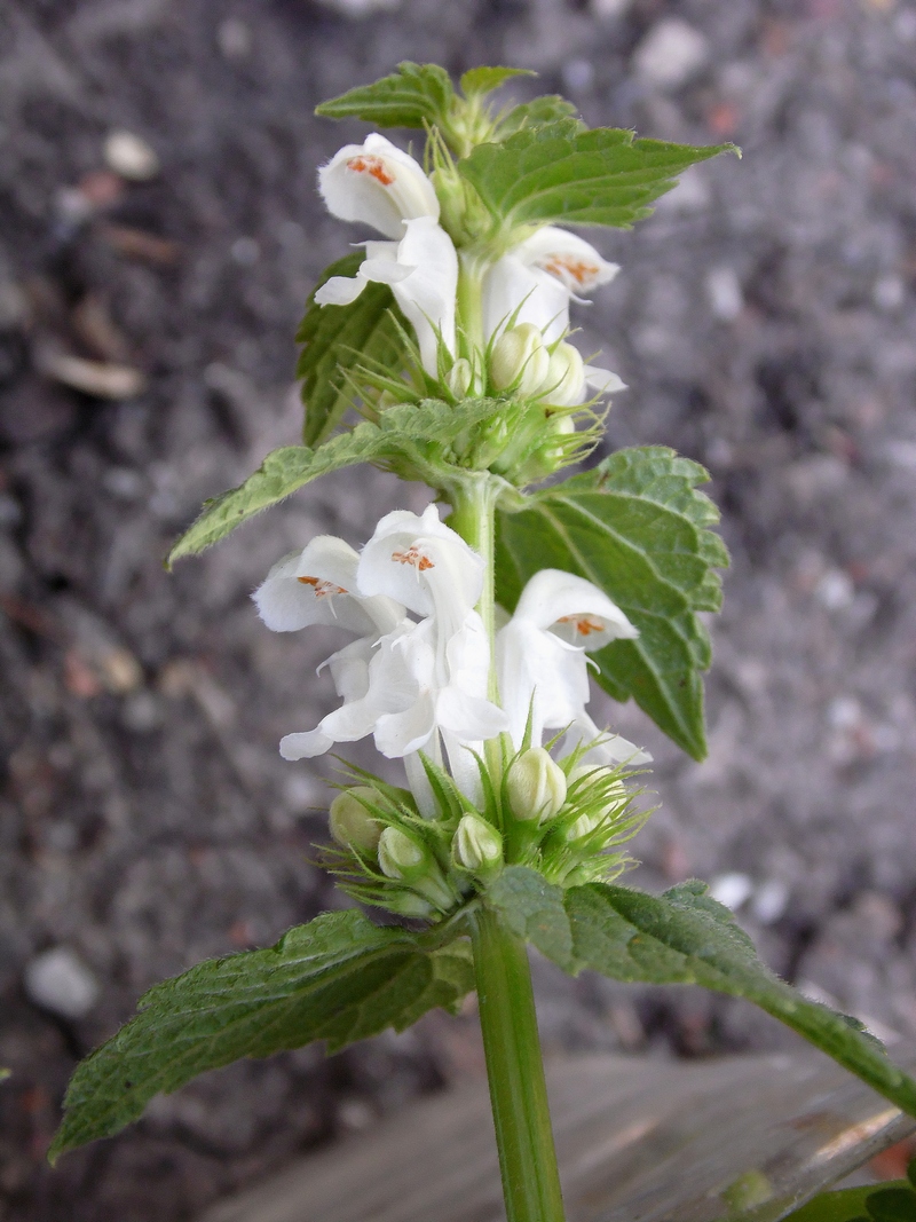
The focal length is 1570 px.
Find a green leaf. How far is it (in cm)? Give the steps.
Location: (261, 1014)
Endpoints: (68, 1090), (463, 944)
Size in pixels = √((463 − 68)² + (1090 − 944)²) = 421 px
Real size ≈ 4.8 cm
Depth = focal length × real size / size in pixels = 1570 × 4.8 / 421 = 17.9 cm
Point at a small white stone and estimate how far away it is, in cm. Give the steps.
Location: (61, 983)
Endpoints: (32, 961), (92, 1007)
Size in pixels = √((92 − 32)² + (1007 − 961)²) = 76 px
Real size ≈ 1.6 cm
Depth = focal length × real size / size in pixels = 1570 × 1.6 / 76 = 33.1 cm
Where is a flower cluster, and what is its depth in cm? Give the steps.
Location: (437, 580)
Endpoints: (432, 146), (468, 891)
Size in pixels = √((468 − 432)² + (891 − 146)²) = 746 px
Real size ≈ 8.8 cm
Depth = focal length × real size / size in pixels = 1570 × 8.8 / 746 = 18.5 cm
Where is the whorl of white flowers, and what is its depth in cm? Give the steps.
Location: (437, 269)
Endpoints: (321, 171), (621, 388)
Size in pixels = √((621 − 321)² + (388 − 171)²) = 370 px
Real size ≈ 4.6 cm
Depth = focal length × real size / size in pixels = 1570 × 4.6 / 370 = 19.5 cm
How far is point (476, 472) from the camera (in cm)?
18.4
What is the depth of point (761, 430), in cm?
38.0
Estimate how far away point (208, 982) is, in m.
0.17
